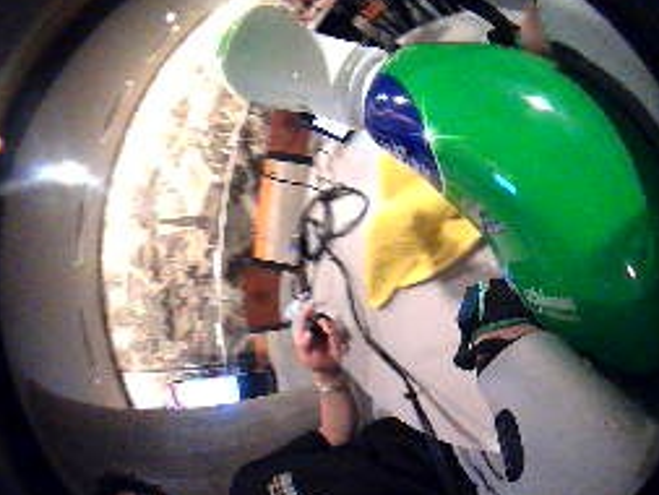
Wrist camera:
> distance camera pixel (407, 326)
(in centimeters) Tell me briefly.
23.9 cm or so.
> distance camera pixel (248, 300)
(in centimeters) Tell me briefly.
98.2 cm or so.
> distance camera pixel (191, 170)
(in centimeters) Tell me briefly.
290.2 cm or so.
